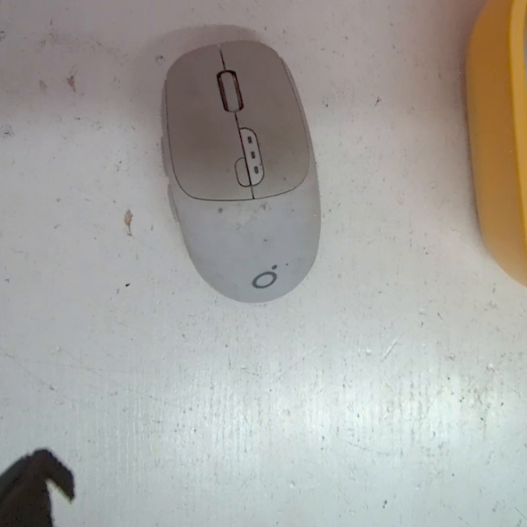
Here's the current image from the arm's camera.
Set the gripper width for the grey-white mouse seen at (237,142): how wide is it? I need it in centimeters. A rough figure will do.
Approx. 6 cm.
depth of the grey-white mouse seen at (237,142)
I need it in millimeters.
Approx. 211 mm.
